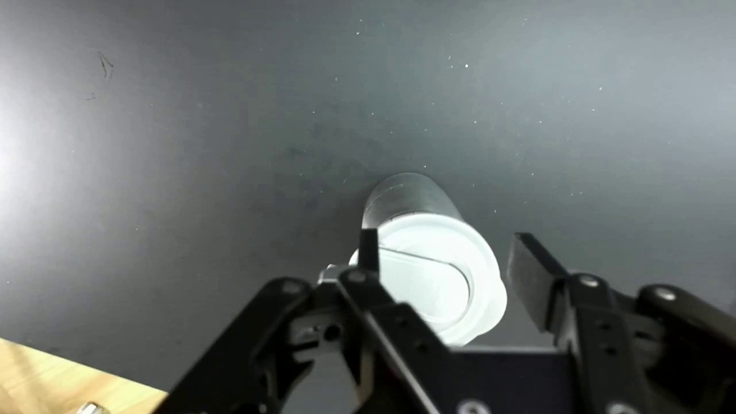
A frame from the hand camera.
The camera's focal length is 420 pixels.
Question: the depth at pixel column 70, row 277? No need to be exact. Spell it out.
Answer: Five hundred fifteen millimetres.

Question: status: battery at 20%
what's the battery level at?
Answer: 20%

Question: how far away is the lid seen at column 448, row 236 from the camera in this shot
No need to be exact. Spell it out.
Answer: Two hundred forty-two millimetres.

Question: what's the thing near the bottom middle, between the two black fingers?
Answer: it's a clear container with a white lid.

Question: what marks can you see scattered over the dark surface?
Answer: tiny white specks

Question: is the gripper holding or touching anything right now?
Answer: it isn't clearly holding anything, though its fingers are open around something and one may be touching it.

